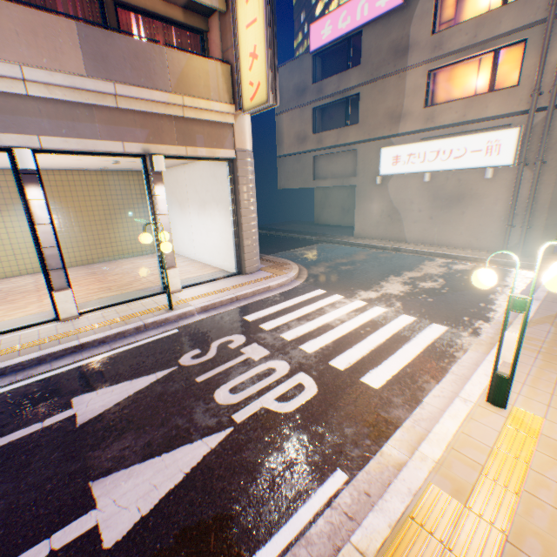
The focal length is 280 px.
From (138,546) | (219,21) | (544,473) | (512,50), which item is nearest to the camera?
(138,546)

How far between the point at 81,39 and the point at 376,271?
1123 centimetres

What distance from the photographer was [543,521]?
103 inches

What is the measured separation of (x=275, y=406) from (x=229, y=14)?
1073 cm

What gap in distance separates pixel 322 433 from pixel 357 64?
20150 millimetres

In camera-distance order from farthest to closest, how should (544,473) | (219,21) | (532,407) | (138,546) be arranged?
(219,21), (532,407), (544,473), (138,546)

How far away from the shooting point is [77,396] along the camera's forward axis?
16.0 ft

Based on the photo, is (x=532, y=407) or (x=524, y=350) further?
(x=524, y=350)

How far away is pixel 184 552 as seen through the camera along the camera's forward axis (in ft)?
8.80

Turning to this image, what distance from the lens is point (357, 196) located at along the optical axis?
17797 millimetres

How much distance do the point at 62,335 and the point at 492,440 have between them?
8464mm

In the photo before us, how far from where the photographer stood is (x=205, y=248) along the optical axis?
12867 mm

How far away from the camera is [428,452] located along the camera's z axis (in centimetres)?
336

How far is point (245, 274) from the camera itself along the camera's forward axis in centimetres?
1092

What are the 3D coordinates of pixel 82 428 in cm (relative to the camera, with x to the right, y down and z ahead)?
(-295, 226, 418)

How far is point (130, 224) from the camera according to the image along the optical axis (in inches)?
577

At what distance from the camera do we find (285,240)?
1958cm

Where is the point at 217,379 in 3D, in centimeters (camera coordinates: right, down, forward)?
(-114, 187, 518)

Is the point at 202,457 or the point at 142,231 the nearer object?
the point at 202,457

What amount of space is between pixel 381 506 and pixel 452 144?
50.0 ft

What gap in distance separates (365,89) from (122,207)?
14.9 meters

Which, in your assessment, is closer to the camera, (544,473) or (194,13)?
(544,473)

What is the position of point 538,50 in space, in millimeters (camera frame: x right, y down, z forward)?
(9889, -8697, 10602)
